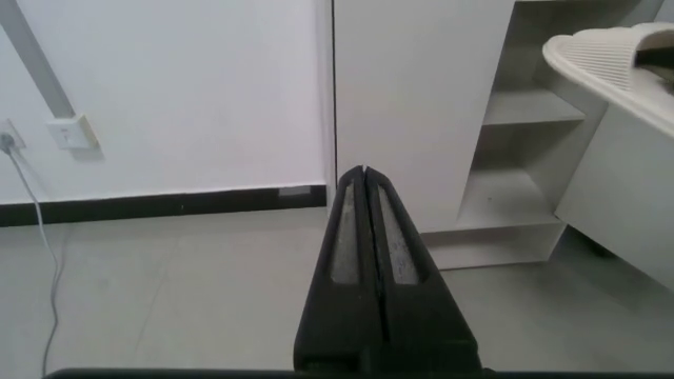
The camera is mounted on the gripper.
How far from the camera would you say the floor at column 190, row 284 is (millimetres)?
It's roughly 718 millimetres from the lens.
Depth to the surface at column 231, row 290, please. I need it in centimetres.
The depth is 70.9 centimetres.
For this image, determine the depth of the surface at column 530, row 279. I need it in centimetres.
72.7 centimetres from the camera.
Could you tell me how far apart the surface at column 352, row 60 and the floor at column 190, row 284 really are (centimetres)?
I get 56.3 centimetres.
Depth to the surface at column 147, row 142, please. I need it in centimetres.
Depth: 74.7 centimetres.
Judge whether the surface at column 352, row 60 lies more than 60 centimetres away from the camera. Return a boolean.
False
